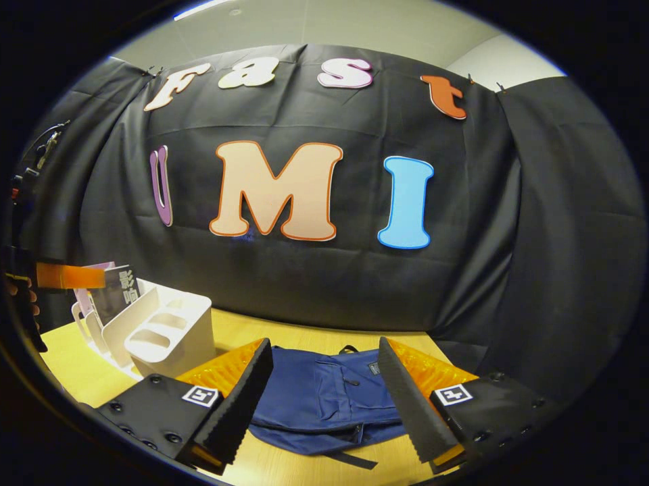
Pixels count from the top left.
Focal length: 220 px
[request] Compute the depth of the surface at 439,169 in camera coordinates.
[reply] It's about 542 mm away.
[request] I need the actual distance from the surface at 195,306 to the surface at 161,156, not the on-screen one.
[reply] approx 513 mm
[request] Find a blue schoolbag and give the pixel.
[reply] 326,398
